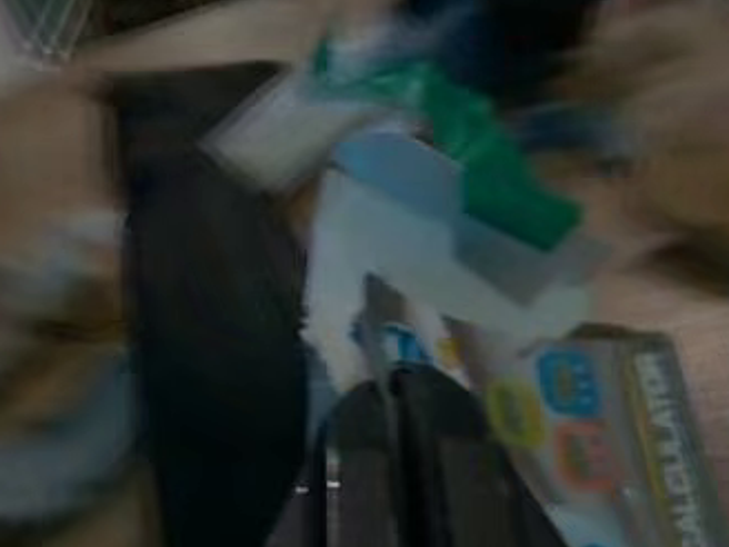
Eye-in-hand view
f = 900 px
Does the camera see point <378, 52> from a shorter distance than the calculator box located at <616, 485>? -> no
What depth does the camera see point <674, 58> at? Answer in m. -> roughly 0.39 m
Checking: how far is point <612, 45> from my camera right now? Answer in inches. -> roughly 16 in
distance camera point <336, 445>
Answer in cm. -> roughly 9 cm
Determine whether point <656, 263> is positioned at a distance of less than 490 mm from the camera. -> yes
